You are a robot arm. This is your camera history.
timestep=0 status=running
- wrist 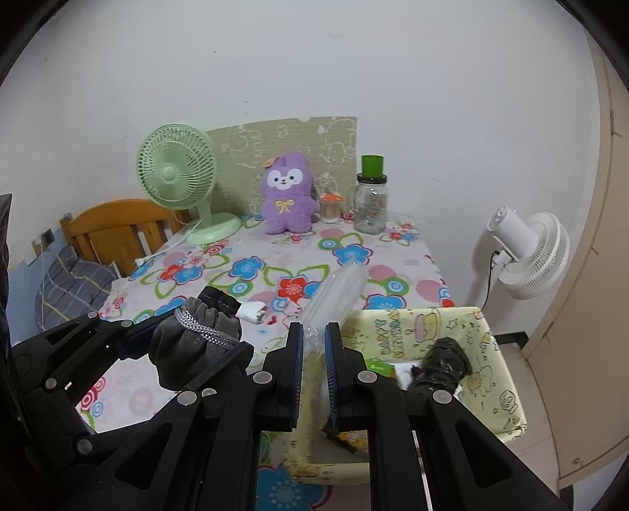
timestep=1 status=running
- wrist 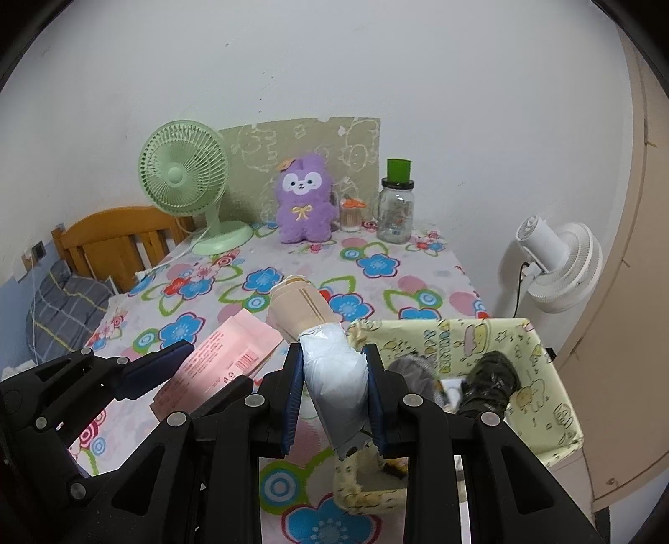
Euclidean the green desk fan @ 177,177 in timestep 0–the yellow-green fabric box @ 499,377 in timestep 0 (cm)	64.0
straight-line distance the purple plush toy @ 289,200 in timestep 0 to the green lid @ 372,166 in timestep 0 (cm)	21.6
